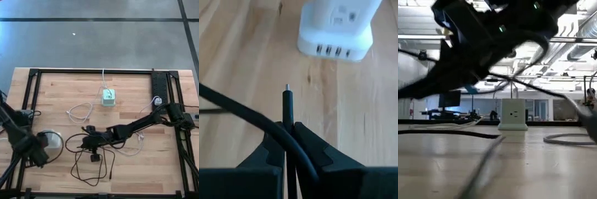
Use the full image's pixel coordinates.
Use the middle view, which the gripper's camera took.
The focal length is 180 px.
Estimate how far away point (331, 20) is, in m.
0.190
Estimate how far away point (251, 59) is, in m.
0.214
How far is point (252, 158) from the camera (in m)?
0.062
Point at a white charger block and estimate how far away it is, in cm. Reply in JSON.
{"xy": [338, 24], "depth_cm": 19.3}
